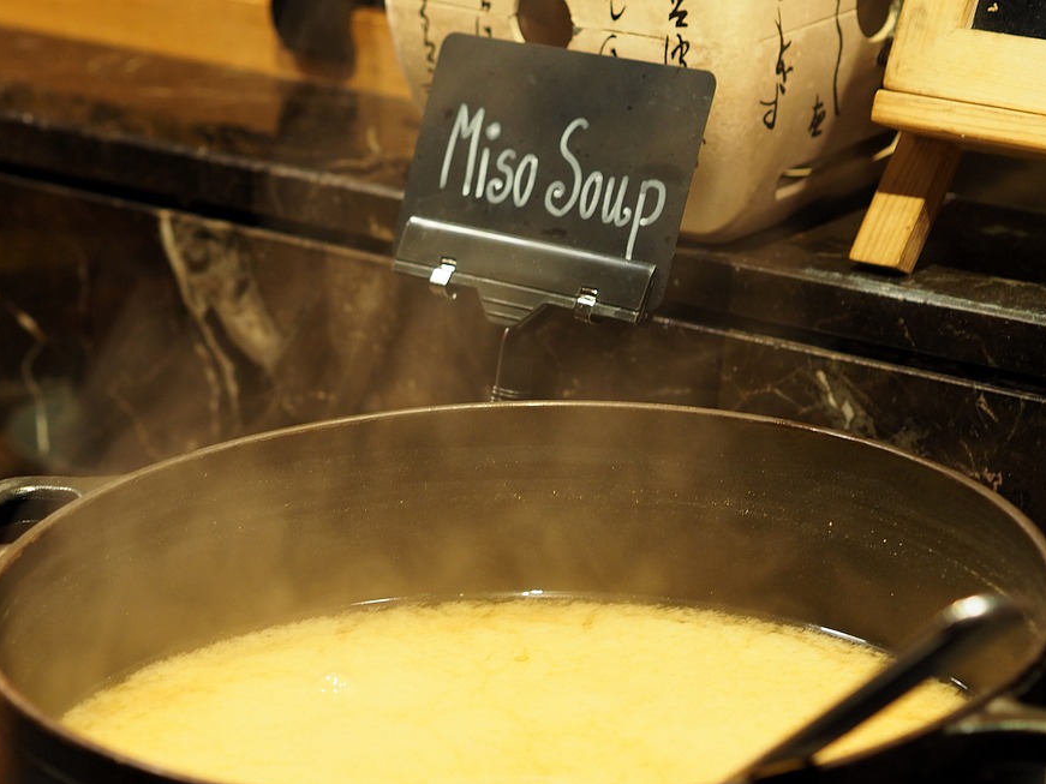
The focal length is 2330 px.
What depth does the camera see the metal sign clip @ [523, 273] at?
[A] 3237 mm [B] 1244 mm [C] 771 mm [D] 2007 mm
C
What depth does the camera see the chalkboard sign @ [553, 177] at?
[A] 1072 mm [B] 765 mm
B
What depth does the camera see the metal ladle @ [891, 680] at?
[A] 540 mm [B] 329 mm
A
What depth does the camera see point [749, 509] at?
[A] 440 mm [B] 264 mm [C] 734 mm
C
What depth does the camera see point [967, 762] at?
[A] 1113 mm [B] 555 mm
B
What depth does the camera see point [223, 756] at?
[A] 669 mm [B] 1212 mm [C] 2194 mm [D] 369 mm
A
